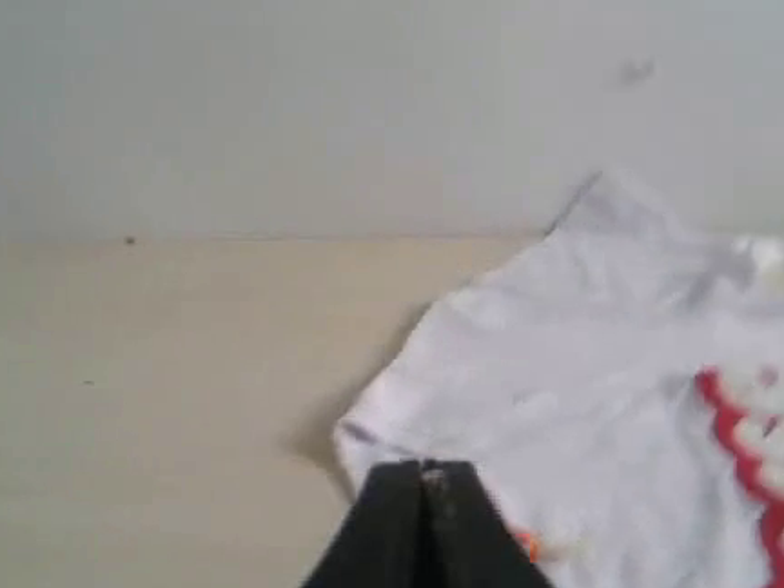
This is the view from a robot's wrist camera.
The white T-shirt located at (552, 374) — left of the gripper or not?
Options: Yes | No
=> No
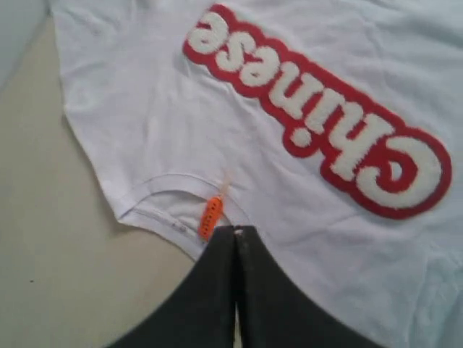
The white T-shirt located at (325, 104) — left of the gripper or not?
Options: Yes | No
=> No
